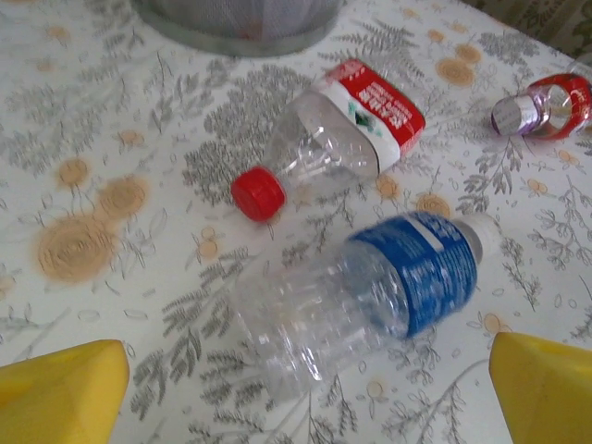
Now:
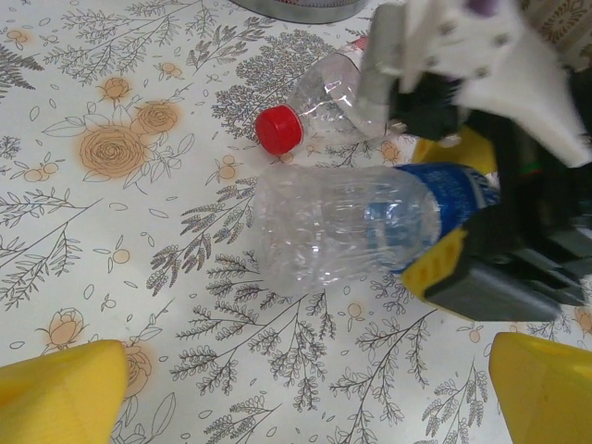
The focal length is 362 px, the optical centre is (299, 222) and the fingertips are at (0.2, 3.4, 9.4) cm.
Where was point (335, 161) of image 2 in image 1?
[328, 211]
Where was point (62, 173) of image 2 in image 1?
[20, 286]
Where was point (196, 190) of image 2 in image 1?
[175, 277]
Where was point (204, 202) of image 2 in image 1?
[186, 290]
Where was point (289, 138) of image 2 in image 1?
[271, 202]
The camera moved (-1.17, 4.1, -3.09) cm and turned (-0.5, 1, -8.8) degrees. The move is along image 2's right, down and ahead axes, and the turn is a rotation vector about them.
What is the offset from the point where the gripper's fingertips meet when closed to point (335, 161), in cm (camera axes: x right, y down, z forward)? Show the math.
Same point in image 1: (328, 211)
Lens distortion: small
With the camera's turn undone = (328, 211) rotated by (0.5, -1, 8.8) degrees = (323, 212)
Shift in y = 212 - 161 = 51 px
Pixels from centre = 212 - 222 = -10 px
Depth = (focal length * move down - pixels from centre * move ahead) / shift = (362 * 4.1 - (-10) * (-3.09)) / 51 = (1484.2 - 30.9) / 51 = 1453.3 / 51 = 28.5 cm
Right of the camera = (x - centre x) * depth / focal length = (335 - 299) * 28.5 / 362 = 2.8 cm
Down from the camera = (y - centre y) * depth / focal length = (161 - 222) * 28.5 / 362 = -4.8 cm
Offset = (right, down, depth) - fingertips = (2.8, -4.8, 28.5) - (0.2, 3.4, 9.4) = (2.6, -8.2, 19.1) cm
If I closed now, would that point be between the fingertips? no
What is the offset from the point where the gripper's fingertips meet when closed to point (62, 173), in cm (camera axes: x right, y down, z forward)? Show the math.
Same point in image 1: (20, 286)
Lens distortion: small
With the camera's turn undone = (20, 286) rotated by (0.5, -1, 8.8) degrees = (4, 239)
Shift in y = 239 - 173 = 66 px
Pixels from centre = 239 - 222 = 17 px
Depth = (focal length * move down - pixels from centre * move ahead) / shift = (362 * 4.1 - 17 * (-3.09)) / 66 = (1484.2 - (-52.53)) / 66 = 1536.73 / 66 = 23.3 cm
Right of the camera ~ -15.5 cm
Down from the camera ~ -3.2 cm
Offset = (right, down, depth) - fingertips = (-15.5, -3.2, 23.3) - (0.2, 3.4, 9.4) = (-15.7, -6.6, 13.9) cm
If I closed now, would that point be between the fingertips? no
